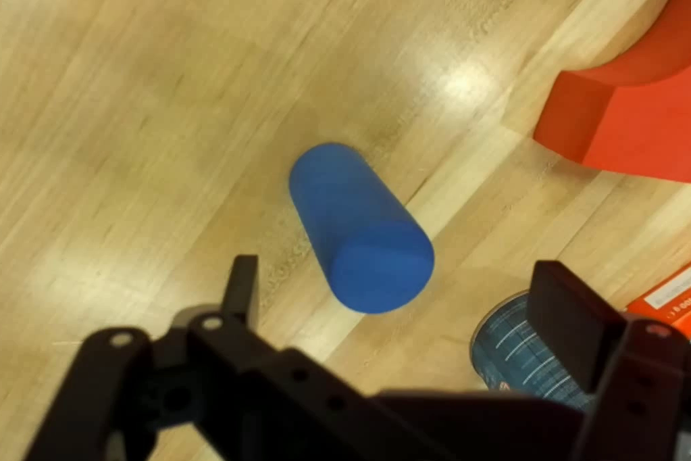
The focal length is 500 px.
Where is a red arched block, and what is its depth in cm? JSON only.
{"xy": [655, 126], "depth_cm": 20.6}
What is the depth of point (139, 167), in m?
0.215
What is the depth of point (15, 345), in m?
0.245
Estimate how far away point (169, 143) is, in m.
0.213
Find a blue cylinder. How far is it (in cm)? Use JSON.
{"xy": [359, 214], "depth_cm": 16.7}
